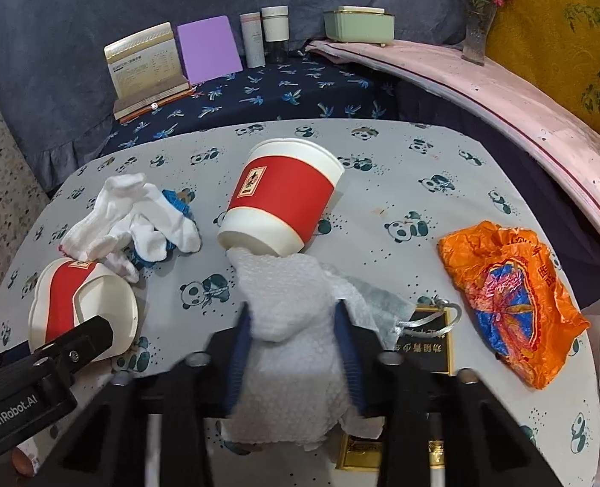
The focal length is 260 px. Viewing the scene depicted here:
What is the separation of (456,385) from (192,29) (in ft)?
3.009

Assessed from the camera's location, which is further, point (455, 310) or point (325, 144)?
point (325, 144)

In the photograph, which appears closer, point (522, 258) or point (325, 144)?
point (522, 258)

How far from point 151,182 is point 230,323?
20.5 cm

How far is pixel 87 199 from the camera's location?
0.871 ft

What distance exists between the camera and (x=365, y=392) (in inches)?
2.60

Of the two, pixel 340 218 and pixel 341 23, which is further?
pixel 341 23

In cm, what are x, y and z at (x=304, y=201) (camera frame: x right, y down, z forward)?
(0.3, -2.8, 17.2)

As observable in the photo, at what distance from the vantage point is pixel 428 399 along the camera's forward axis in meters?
0.061

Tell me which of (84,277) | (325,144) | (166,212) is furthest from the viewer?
(325,144)

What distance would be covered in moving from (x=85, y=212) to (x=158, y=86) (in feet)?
1.626

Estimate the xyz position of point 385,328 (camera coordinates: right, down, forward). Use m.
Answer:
(0.041, 0.040, 0.118)

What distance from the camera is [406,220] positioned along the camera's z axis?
0.195 meters

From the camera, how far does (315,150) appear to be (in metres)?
0.185

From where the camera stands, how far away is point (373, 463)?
0.281ft

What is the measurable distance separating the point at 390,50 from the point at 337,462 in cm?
83.9

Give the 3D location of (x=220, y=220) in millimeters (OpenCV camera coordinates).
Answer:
(-65, -19, 211)

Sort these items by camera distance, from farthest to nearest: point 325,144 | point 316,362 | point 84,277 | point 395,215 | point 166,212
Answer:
point 325,144
point 395,215
point 166,212
point 84,277
point 316,362

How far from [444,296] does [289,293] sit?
0.106 meters

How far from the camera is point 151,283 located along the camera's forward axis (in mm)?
174

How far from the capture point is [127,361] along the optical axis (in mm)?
133

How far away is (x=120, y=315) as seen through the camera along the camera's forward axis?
0.417 ft

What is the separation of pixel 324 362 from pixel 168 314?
11.4 centimetres
